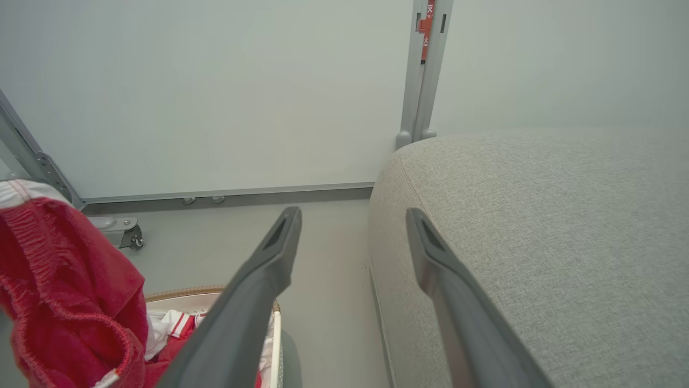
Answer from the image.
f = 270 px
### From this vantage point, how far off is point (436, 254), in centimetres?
About 8.2 cm.

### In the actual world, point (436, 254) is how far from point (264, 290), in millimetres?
About 53 mm.

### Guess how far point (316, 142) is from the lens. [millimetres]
About 702 mm.

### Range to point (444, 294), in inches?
About 2.8 in.

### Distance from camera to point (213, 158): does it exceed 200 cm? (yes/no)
No.

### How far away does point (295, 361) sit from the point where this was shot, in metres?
About 0.473 m.

